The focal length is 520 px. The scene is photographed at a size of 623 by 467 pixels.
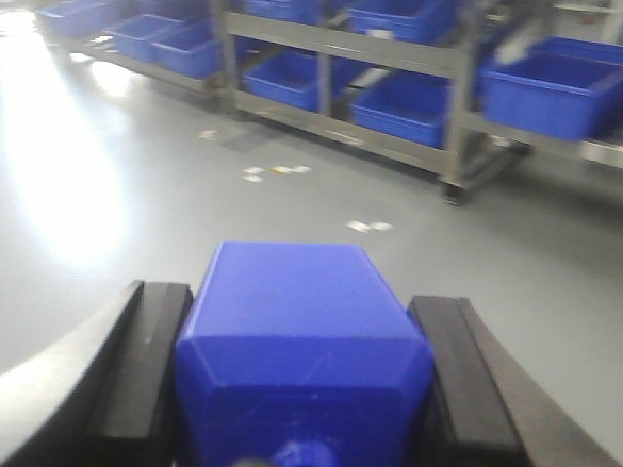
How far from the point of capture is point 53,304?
158.8 cm

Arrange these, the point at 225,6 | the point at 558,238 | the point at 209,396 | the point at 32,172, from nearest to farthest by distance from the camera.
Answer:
the point at 209,396
the point at 558,238
the point at 32,172
the point at 225,6

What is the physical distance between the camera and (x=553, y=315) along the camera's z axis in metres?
1.566

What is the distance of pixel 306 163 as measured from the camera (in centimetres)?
239.7

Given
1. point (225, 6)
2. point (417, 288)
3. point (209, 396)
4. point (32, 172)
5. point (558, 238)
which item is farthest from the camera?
point (225, 6)

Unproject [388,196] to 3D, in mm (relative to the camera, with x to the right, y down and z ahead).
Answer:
(311, -152, 2147)

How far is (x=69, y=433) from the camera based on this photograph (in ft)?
0.235

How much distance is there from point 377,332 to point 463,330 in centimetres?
1.8

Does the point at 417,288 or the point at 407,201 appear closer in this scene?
the point at 417,288

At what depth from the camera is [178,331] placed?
0.099 metres

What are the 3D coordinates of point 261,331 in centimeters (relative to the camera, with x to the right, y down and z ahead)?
(-0.9, 1.7, 9.1)

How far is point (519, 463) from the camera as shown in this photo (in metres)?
0.073

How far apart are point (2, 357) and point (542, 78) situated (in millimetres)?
2030

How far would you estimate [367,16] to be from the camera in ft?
6.690

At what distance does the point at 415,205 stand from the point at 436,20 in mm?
701

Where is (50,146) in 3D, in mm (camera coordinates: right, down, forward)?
(-1306, -438, 2579)

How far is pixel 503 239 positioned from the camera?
1.887 metres

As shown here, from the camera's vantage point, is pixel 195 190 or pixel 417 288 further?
pixel 195 190

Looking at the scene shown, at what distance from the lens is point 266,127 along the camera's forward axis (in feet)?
9.047

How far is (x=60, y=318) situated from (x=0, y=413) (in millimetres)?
1642

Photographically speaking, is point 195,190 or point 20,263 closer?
point 20,263

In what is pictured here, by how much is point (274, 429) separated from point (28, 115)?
10.944ft

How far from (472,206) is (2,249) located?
68.44 inches
